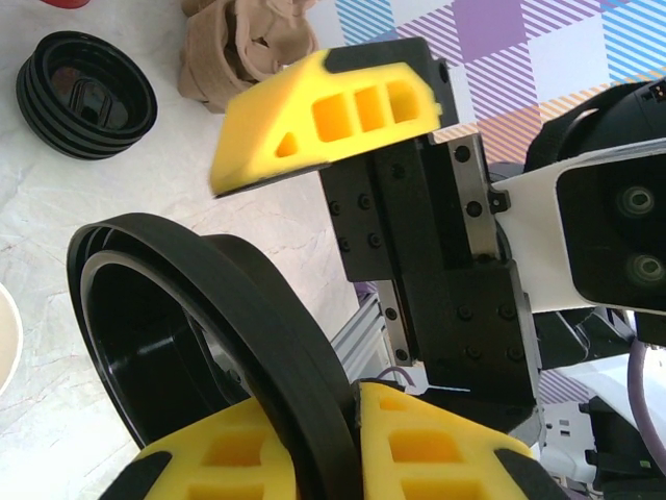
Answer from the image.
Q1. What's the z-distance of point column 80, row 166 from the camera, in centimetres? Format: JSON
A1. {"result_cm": 35.0}

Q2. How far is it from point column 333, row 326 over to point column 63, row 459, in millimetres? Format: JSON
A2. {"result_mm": 417}

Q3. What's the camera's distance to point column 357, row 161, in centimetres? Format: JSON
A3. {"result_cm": 15.5}

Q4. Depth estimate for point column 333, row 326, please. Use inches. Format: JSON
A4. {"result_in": 26.2}

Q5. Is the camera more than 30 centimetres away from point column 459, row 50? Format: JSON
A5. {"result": true}

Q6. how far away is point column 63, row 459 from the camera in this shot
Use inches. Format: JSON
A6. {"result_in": 12.1}

